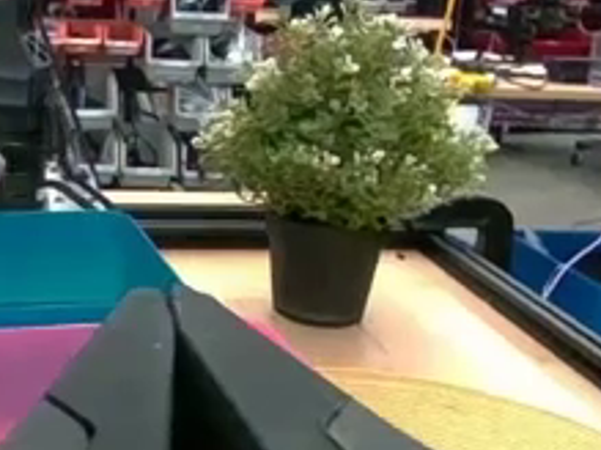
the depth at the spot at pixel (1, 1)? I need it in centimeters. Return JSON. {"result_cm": 66.9}
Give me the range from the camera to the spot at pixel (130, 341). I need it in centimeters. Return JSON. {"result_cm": 8.8}
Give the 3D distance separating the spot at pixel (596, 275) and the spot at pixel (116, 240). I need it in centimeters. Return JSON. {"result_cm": 239.7}
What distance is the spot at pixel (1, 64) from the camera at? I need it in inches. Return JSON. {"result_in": 26.7}
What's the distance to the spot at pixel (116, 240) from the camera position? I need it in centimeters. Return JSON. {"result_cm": 63.4}
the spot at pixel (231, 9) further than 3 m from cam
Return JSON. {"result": false}
